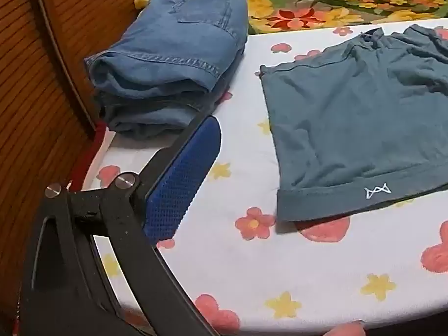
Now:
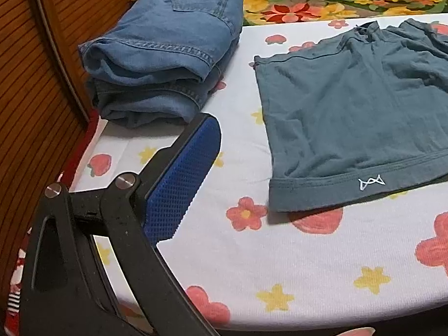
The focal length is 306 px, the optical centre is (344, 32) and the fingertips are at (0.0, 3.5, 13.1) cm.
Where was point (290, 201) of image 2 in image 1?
[298, 211]
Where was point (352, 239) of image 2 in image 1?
[358, 247]
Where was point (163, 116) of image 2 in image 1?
[170, 127]
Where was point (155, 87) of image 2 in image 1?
[162, 99]
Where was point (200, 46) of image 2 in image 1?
[205, 58]
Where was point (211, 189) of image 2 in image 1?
[220, 200]
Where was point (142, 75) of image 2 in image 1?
[148, 88]
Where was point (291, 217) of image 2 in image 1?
[299, 226]
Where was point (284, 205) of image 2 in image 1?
[291, 215]
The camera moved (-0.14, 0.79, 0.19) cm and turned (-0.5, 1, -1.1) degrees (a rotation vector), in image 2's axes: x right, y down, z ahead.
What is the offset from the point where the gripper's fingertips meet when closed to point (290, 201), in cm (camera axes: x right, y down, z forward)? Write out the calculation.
Match in image 1: (298, 211)
Lens distortion: too large to triangulate
Estimated depth: about 21.9 cm
Right of the camera: about -4.4 cm
Down from the camera: about 13.8 cm
From the fingertips = (right, down, depth) - fingertips = (-4.4, 13.8, 21.9) - (0.0, 3.5, 13.1) = (-4.4, 10.3, 8.8) cm
Between the fingers? no
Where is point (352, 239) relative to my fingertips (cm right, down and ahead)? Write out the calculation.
Match in image 1: (358, 247)
Lens distortion: too large to triangulate
Estimated depth: about 19.7 cm
Right of the camera: about 0.6 cm
Down from the camera: about 16.0 cm
From the fingertips = (right, down, depth) - fingertips = (0.6, 16.0, 19.7) - (0.0, 3.5, 13.1) = (0.6, 12.5, 6.6) cm
Between the fingers? no
